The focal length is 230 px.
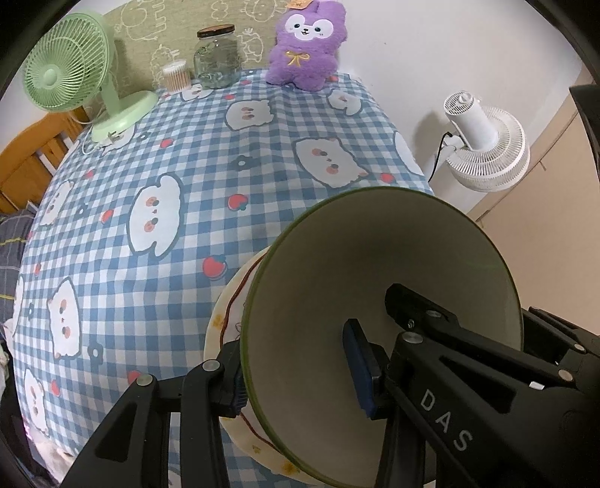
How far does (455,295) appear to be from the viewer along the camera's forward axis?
105mm

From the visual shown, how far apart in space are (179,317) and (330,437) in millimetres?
171

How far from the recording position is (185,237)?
0.724 ft

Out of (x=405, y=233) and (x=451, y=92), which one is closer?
(x=405, y=233)

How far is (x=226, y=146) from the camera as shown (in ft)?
0.913

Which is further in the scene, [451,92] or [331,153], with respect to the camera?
[451,92]

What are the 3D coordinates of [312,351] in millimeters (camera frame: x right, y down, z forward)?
(5, 42, 102)

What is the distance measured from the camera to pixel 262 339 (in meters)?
0.077

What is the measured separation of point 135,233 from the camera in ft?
0.708

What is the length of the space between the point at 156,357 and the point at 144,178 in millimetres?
233

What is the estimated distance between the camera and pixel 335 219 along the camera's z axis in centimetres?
9.6

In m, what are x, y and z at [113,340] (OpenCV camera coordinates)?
(-0.197, 0.081, 0.168)

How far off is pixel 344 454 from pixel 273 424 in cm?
3.8

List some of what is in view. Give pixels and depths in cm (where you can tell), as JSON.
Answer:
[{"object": "small cotton-swab tub", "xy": [174, 77]}, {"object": "purple plush toy", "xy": [306, 41]}, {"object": "glass jar", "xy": [218, 56]}, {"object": "blue checked cloth", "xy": [188, 180], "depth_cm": 25.0}, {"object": "green desk fan", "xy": [71, 75]}]

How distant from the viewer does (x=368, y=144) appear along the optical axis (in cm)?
30.8

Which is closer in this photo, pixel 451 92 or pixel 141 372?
pixel 141 372

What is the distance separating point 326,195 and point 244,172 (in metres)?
0.103

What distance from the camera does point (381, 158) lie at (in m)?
0.297
